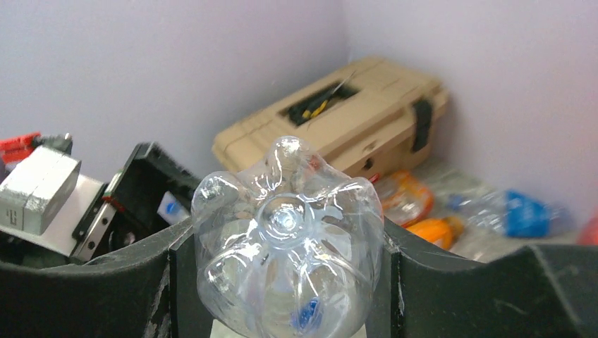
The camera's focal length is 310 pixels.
Is the distance from the camera to the spot at pixel x=359, y=42 smaller than the distance from the camera to the spot at pixel x=9, y=176?
no
I need to know which of the spot at pixel x=199, y=222 and the spot at pixel x=449, y=248 is farther from the camera.
the spot at pixel x=449, y=248
Estimate depth: the spot at pixel x=302, y=30. A rough figure will do.
72 centimeters
